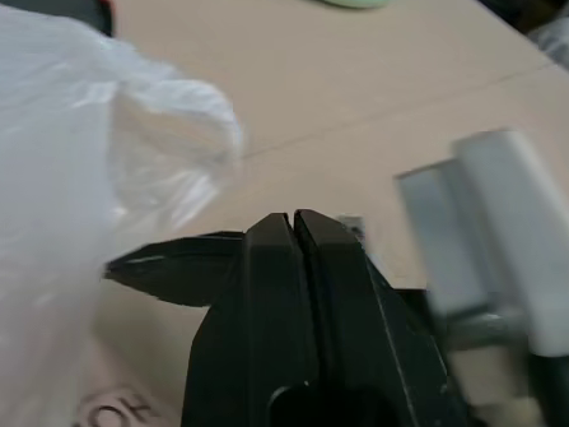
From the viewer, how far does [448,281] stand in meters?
0.095

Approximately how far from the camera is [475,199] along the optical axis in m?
0.100

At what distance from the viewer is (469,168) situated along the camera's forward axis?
4.10 inches

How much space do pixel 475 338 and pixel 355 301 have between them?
0.035 meters

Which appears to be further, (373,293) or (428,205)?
(428,205)

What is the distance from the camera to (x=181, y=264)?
0.136 meters

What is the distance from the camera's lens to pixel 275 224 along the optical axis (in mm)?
91

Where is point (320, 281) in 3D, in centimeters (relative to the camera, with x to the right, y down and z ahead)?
(0.5, 0.9, 7.2)

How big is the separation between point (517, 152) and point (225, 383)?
0.075 metres

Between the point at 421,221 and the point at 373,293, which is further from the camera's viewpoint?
the point at 421,221

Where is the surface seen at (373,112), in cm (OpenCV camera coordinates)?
(7.0, -8.0, 40.3)

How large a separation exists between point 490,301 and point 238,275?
0.045 meters

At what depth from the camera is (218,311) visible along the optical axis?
6.8cm

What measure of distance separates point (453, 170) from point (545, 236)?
23 mm

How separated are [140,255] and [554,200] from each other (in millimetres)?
103

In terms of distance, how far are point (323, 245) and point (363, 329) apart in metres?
0.018

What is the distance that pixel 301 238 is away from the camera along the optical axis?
0.088m

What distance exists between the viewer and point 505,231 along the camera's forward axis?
3.65 inches

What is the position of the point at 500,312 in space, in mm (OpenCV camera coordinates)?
(36, 17, 88)

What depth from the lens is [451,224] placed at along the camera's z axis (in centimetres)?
10.1
